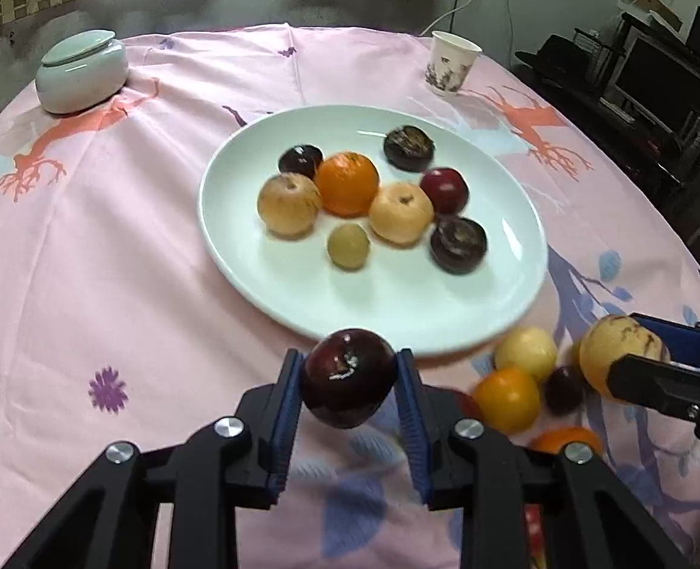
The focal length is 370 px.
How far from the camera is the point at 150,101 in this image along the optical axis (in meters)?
0.35

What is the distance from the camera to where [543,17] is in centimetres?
100.3

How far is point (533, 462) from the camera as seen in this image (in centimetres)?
7.3

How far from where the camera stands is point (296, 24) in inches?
36.19

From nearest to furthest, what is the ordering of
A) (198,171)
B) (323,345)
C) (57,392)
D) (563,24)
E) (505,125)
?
(323,345), (57,392), (198,171), (505,125), (563,24)

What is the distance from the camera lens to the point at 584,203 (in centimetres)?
34.0

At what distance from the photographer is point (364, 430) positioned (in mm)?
179

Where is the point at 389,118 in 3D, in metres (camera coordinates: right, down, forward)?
(0.039, -0.160, 0.330)

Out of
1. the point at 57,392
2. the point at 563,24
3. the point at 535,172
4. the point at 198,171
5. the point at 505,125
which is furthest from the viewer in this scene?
the point at 563,24

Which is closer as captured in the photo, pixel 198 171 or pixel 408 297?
pixel 408 297

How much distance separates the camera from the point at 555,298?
0.847ft

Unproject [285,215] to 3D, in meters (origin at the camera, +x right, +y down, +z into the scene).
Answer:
(-0.040, -0.043, 0.228)

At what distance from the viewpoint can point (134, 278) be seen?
213mm

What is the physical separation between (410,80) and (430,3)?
799 mm

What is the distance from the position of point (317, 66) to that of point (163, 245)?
14.45 inches

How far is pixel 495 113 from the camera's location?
1.431 ft

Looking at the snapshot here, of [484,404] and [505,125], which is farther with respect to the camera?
[505,125]

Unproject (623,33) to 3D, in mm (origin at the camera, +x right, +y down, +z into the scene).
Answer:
(1146, -1016, 931)

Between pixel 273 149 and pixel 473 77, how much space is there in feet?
1.38

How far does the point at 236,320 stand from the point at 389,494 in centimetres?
12.8

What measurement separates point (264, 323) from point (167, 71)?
1.374 ft

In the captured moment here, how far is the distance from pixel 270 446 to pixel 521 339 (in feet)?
0.55

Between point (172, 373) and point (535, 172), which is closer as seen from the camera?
point (172, 373)
